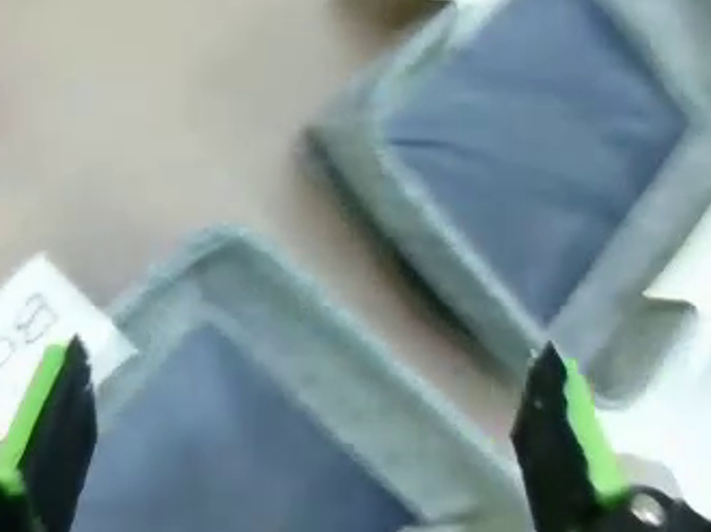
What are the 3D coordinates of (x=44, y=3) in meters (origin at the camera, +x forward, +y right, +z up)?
(0.386, -0.169, 0.143)

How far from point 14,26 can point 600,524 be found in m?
0.388

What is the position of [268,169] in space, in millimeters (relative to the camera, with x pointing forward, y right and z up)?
(429, -48, 54)

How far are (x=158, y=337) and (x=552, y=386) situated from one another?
262 millimetres

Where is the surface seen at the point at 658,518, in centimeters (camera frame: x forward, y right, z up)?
(10.1, 4.3, -3.5)

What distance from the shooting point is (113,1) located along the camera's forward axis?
404 millimetres

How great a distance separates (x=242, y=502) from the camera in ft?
1.248

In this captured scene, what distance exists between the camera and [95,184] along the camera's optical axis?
0.390 meters

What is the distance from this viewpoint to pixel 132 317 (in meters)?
0.357

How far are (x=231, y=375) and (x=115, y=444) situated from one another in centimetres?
6.6

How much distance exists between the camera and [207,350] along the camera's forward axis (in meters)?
0.375

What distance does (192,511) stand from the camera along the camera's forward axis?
14.63 inches

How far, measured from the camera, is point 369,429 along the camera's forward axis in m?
0.396

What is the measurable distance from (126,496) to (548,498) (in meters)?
0.282

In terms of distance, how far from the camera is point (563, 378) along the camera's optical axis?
137 millimetres

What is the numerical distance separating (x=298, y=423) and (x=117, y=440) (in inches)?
3.60

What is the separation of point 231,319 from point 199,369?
0.029 metres

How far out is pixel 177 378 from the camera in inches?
14.50
